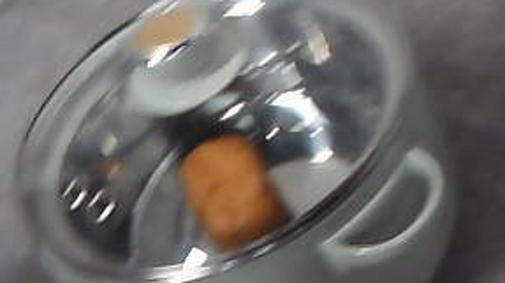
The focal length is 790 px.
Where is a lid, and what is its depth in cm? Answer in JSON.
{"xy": [284, 60], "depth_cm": 53.4}
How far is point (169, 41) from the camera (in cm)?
41.7
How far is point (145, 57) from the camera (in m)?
0.415
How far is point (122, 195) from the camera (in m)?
0.506
